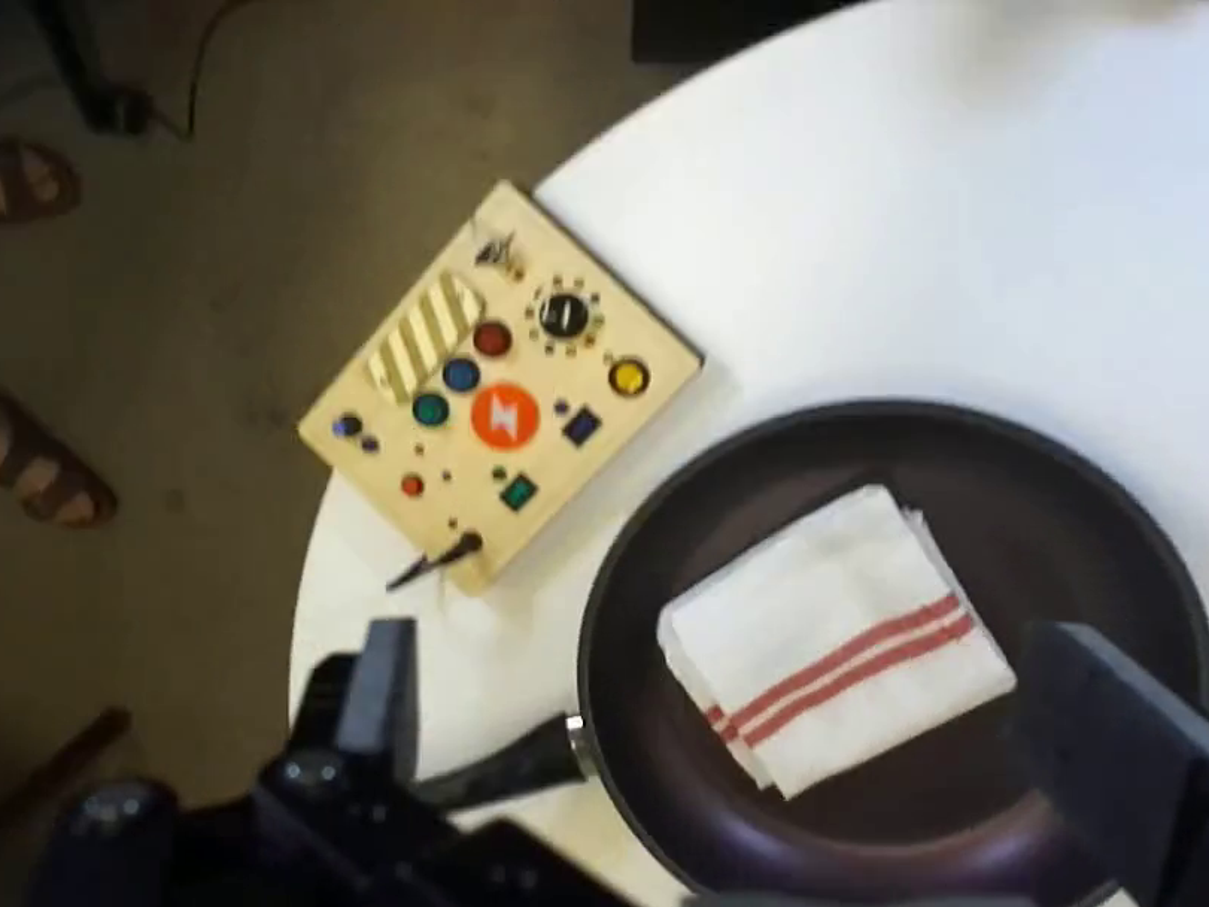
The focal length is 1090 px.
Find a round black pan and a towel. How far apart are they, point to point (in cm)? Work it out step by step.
Round black pan: at (1088, 551), depth ≈ 57.5 cm
Towel: at (834, 642), depth ≈ 60.1 cm
Offset across the image ≈ 13.6 cm
Depth offset = 60.1 − 57.5 = 2.6 cm
Straight-line distance = √(offset across the image² + depth offset²) = √(13.6² + 2.6²) = 13.8 cm
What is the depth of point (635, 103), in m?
1.49
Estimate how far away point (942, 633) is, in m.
0.58
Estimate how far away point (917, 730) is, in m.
0.60
